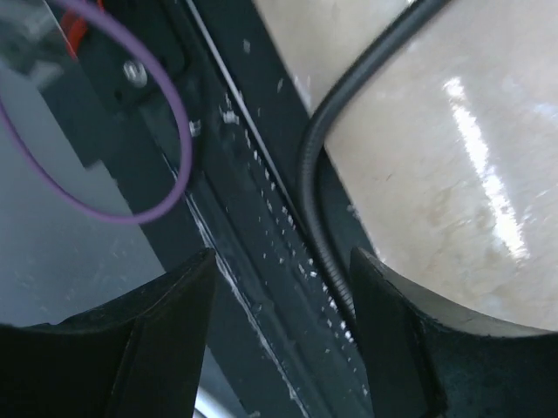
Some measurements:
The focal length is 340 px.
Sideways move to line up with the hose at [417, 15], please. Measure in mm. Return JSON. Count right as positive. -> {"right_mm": 71}
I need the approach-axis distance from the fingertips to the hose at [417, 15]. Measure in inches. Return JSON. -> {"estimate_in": 4.5}
